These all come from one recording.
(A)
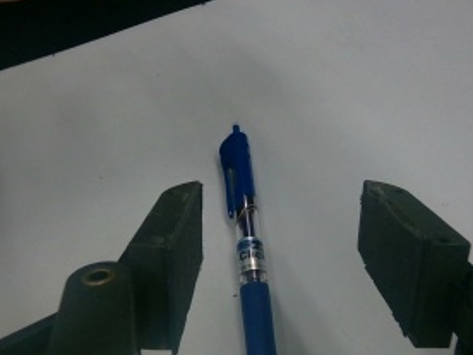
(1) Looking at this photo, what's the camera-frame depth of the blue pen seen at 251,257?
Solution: As far as I can tell, the blue pen seen at 251,257 is 6.1 inches from the camera.
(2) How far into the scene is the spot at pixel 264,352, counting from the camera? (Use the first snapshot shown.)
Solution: In camera coordinates, the spot at pixel 264,352 has a depth of 5.2 inches.
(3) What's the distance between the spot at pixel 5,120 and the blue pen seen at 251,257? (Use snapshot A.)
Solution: The distance separating the spot at pixel 5,120 and the blue pen seen at 251,257 is roughly 7.5 inches.
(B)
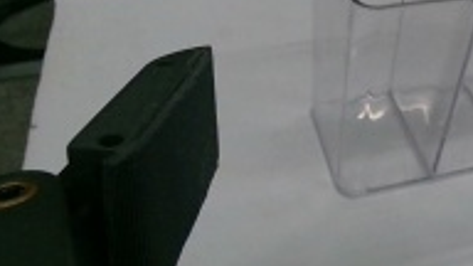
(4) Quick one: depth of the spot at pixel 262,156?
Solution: The spot at pixel 262,156 appears at a camera distance of 10.0 inches.
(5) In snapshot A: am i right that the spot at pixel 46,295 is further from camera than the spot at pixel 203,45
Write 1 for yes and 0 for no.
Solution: 0
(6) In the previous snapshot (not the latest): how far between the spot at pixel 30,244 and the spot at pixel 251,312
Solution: The direct distance between the spot at pixel 30,244 and the spot at pixel 251,312 works out to 4.5 inches.
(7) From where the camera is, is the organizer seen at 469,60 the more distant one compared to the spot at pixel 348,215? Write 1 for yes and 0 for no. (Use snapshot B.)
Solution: 0
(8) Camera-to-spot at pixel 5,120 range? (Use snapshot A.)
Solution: As far as I can tell, the spot at pixel 5,120 is 9.6 inches from the camera.
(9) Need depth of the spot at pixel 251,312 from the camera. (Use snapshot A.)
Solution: The camera sees the spot at pixel 251,312 at a depth of 5.5 inches.
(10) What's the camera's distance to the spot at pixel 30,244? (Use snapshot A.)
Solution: From where the picture was taken, the spot at pixel 30,244 is about 7.2 inches away.
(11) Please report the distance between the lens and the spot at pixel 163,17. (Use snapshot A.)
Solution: The z-distance from the camera to the spot at pixel 163,17 is 12.0 inches.
